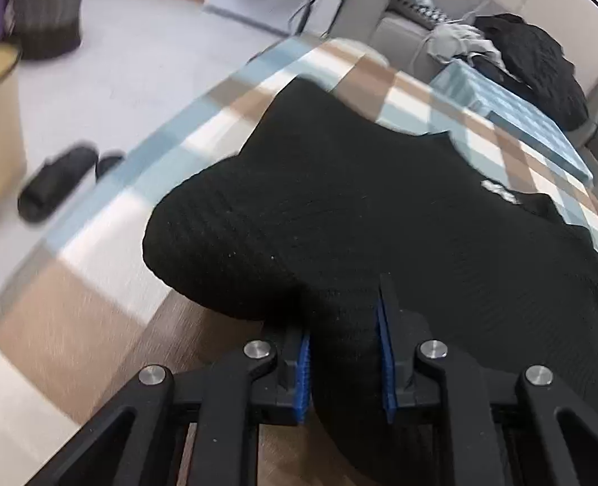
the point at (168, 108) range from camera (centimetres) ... 104.7
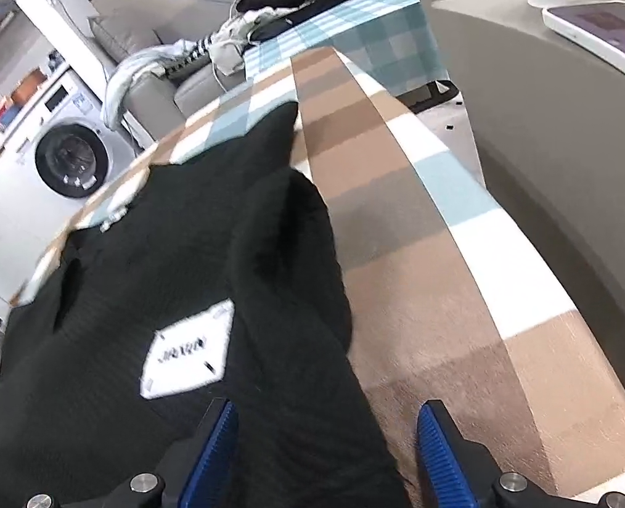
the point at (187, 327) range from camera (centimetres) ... 19.3
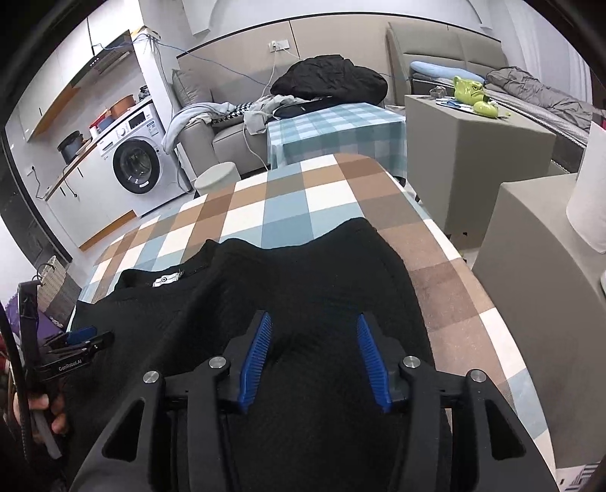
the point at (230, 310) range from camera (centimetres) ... 19.8
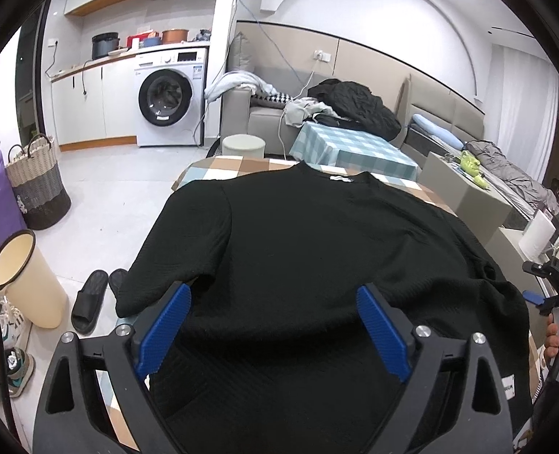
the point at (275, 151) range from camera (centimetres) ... 169.1
